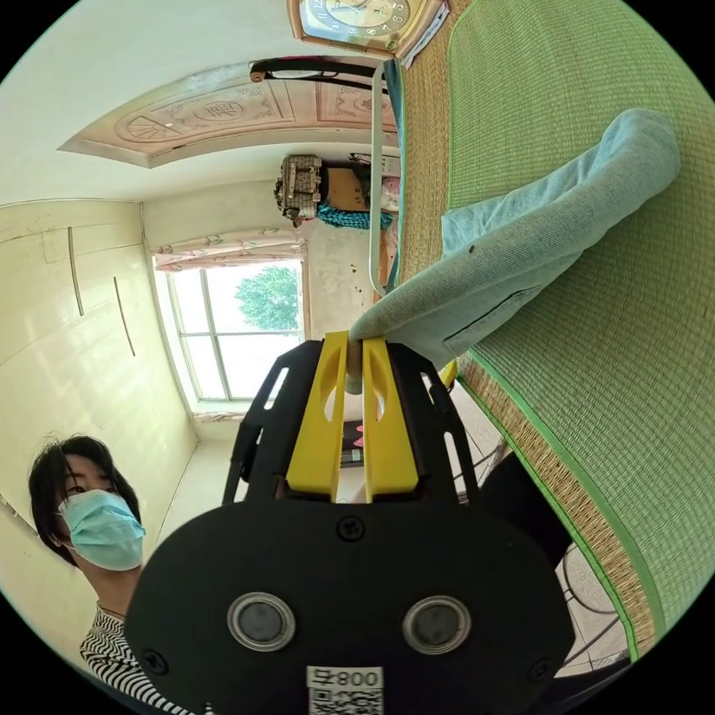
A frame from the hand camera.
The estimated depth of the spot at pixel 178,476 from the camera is 311.0 cm.
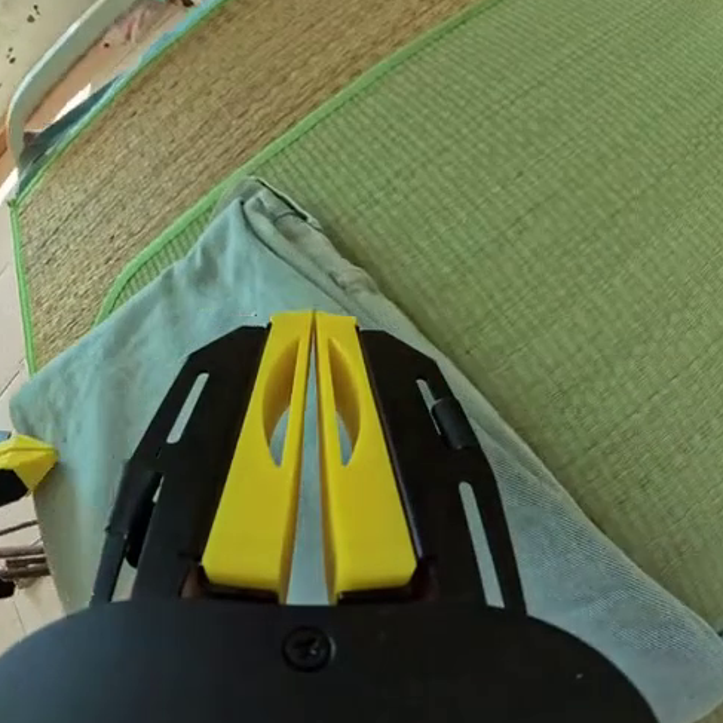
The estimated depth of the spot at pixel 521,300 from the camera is 21.7 cm.
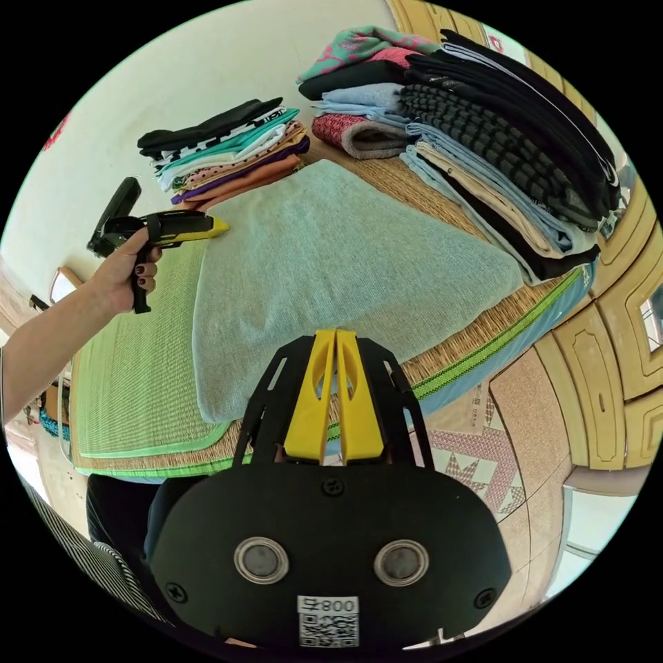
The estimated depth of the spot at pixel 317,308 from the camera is 20.1 cm.
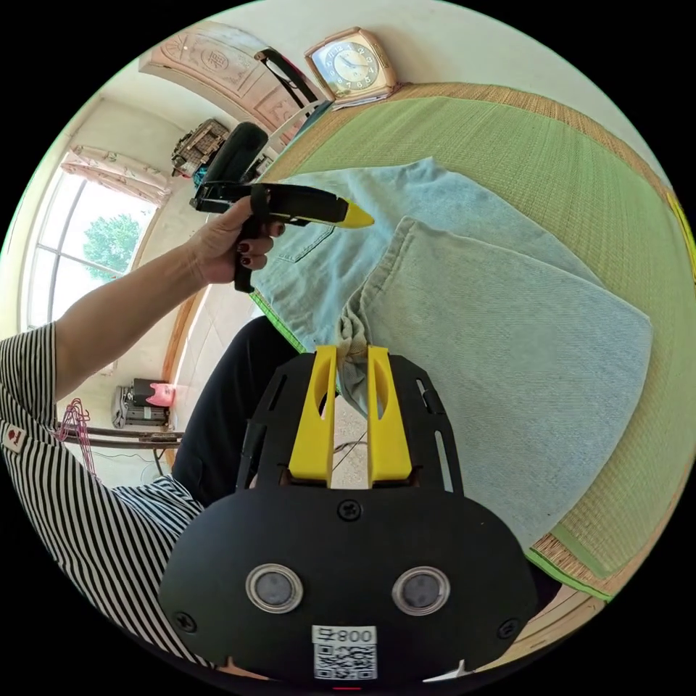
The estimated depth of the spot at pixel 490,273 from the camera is 16.7 cm.
